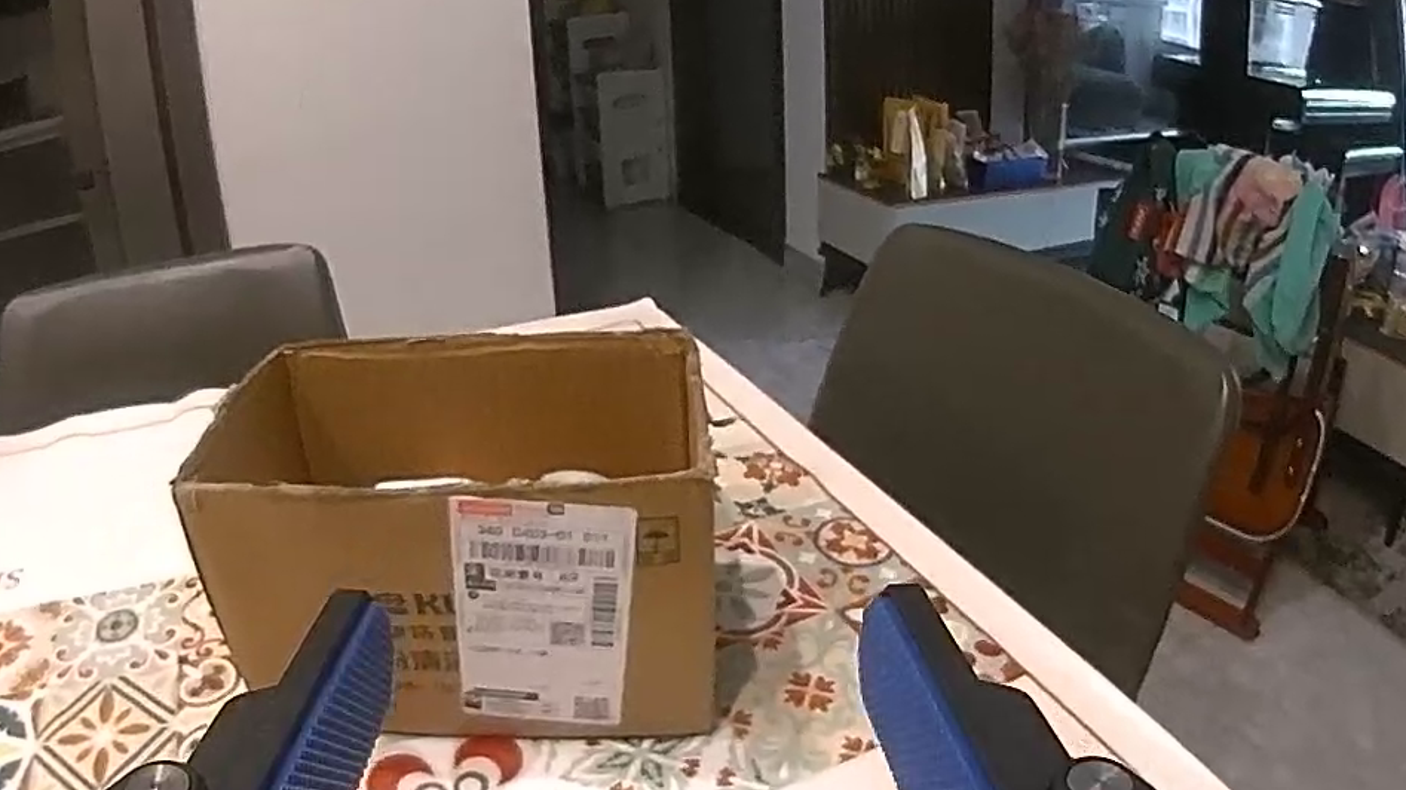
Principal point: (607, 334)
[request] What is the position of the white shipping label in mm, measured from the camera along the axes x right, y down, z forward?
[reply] (-32, 99, 368)
